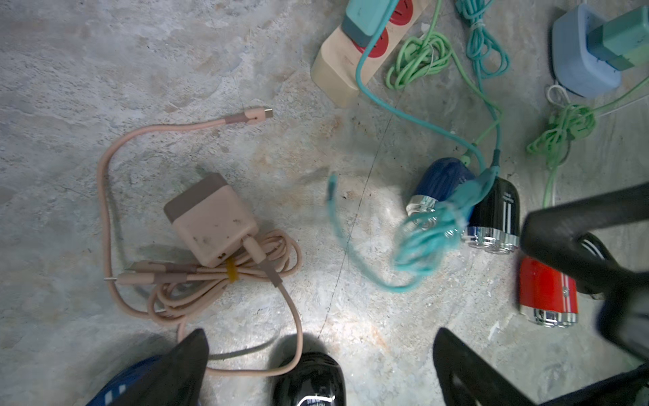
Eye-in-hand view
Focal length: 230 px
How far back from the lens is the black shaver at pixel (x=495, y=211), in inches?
8.5

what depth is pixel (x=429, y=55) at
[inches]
8.9

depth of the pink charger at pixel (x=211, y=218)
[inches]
5.7

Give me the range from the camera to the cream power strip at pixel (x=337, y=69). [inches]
7.3

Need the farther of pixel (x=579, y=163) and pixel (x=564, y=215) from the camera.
pixel (x=579, y=163)

